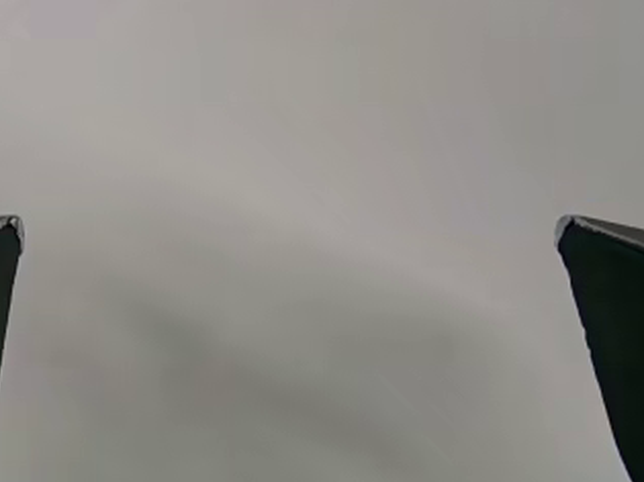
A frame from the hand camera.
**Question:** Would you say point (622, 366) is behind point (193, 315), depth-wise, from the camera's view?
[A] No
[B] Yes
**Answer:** A

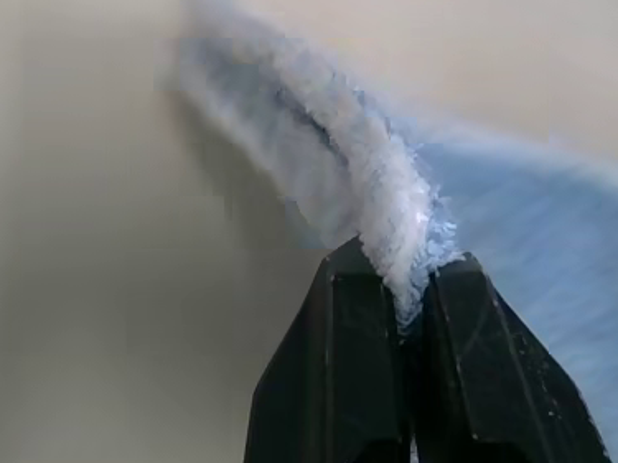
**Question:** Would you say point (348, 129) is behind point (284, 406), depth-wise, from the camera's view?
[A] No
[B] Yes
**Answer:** B

